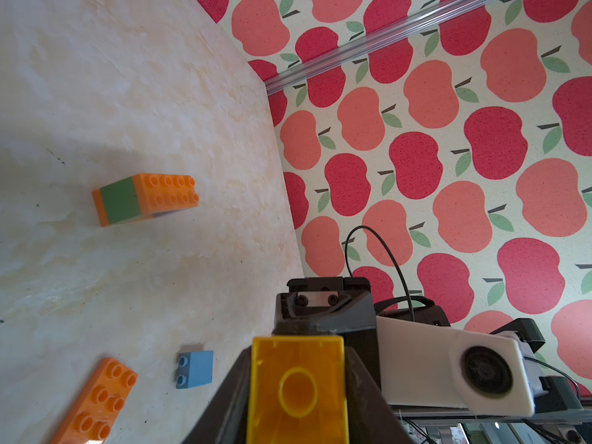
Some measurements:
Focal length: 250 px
Robot, is the green sloped brick at 119,196 under 10 cm from your finger tips? Return a boolean.
false
Robot, is the orange brick at 90,420 under 24 cm from your finger tips? Return a boolean.
true
